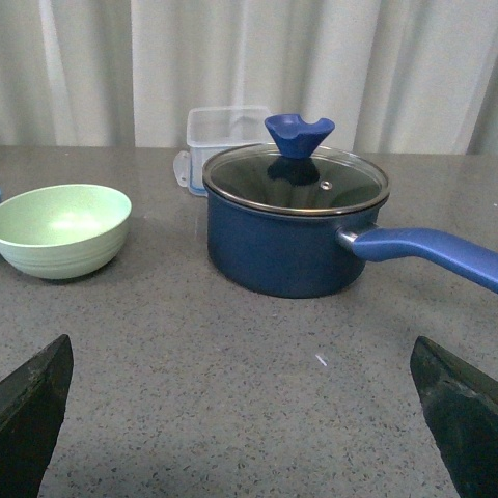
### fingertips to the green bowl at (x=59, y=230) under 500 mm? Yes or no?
yes

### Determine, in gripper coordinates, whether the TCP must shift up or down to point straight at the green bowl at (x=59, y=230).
down

